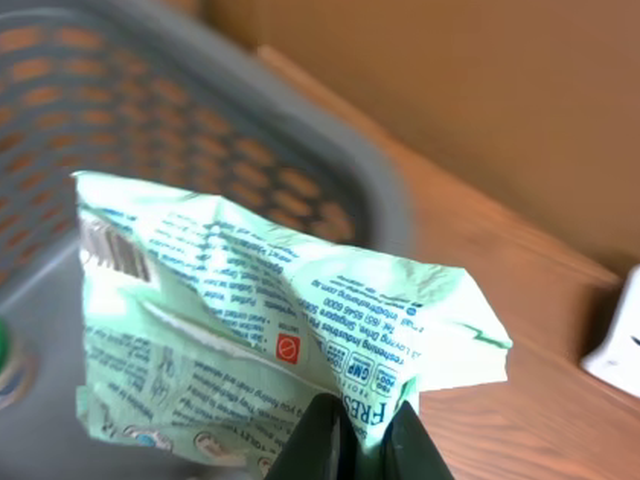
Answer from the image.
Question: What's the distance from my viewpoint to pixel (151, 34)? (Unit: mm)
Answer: Roughly 304 mm from the viewpoint.

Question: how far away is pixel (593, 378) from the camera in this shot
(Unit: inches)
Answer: I'd estimate 21.6 in.

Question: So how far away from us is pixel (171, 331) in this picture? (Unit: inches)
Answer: 4.2 in or so.

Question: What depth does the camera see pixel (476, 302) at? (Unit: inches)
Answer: Somewhere near 3.7 in.

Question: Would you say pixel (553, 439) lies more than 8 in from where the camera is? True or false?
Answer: true

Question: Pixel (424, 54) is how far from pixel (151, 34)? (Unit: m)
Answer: Approximately 0.360 m.

